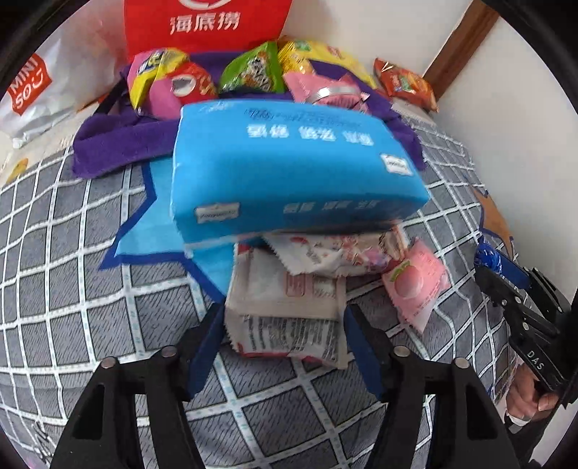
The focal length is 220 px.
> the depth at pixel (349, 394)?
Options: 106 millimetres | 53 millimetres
106 millimetres
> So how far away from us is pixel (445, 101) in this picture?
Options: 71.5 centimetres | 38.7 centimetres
38.7 centimetres
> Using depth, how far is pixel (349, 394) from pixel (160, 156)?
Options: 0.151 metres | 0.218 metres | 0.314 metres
0.218 metres
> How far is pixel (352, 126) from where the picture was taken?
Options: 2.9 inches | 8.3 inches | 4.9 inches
4.9 inches
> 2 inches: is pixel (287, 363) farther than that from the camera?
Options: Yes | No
Yes
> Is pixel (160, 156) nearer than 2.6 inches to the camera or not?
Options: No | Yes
No
